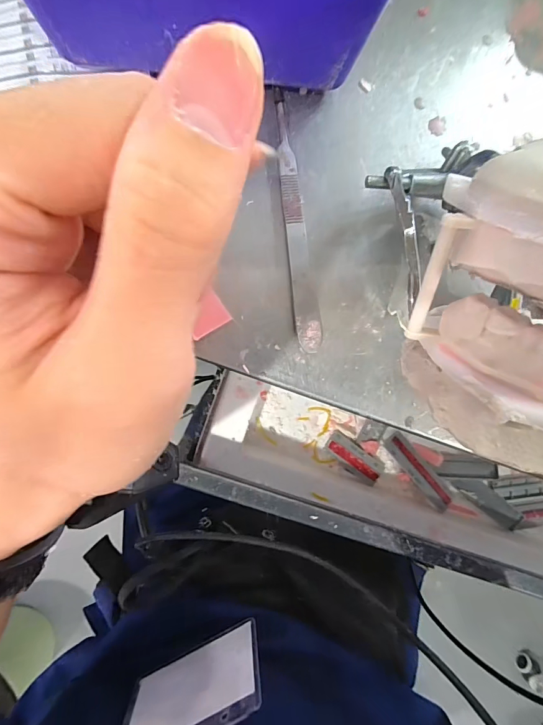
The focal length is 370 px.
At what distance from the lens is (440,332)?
0.13 metres

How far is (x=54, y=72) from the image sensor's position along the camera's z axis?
0.556ft

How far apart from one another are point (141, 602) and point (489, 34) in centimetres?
45.8

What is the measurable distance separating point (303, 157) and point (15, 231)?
0.523ft

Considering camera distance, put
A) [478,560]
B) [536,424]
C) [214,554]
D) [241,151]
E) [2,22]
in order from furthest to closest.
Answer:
[214,554] → [478,560] → [2,22] → [536,424] → [241,151]

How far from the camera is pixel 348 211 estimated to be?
19.0 cm

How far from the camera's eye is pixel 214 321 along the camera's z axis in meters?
0.18

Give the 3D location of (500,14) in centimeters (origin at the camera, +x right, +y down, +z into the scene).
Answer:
(12.5, -18.9, 20.3)

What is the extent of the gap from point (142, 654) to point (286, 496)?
18.3cm

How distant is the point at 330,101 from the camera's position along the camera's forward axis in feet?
0.62

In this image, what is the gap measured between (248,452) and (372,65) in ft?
0.92

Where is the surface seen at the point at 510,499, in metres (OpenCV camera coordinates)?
(0.245, 0.141, 0.382)

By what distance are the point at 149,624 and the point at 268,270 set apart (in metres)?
0.31

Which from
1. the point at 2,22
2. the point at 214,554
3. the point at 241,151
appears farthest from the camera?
the point at 214,554

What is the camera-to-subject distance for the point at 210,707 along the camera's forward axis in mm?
245

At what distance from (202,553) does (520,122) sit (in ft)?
1.26

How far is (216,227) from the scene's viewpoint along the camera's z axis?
0.06 meters

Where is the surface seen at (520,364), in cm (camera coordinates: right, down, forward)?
(7.5, 0.1, 11.2)

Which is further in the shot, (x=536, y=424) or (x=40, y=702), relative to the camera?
(x=40, y=702)

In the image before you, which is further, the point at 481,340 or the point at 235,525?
the point at 235,525

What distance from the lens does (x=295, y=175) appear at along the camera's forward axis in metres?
0.18

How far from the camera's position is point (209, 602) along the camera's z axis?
31.8 centimetres

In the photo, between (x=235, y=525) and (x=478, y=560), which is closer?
(x=478, y=560)
